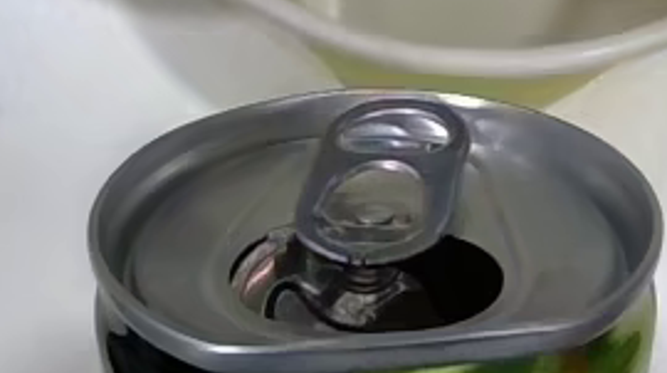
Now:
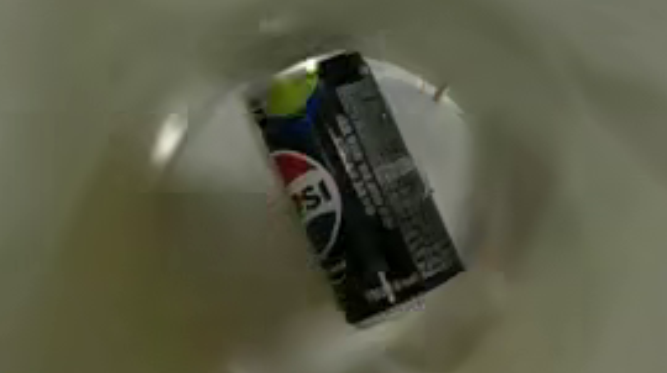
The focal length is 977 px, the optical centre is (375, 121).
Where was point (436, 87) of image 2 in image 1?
out of view
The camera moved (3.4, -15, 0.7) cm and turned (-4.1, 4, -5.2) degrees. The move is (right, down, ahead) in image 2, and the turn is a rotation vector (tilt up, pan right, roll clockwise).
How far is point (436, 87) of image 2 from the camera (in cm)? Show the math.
In image 1: out of view, so can't triangulate
Depth by eye ≈ 42.9 cm
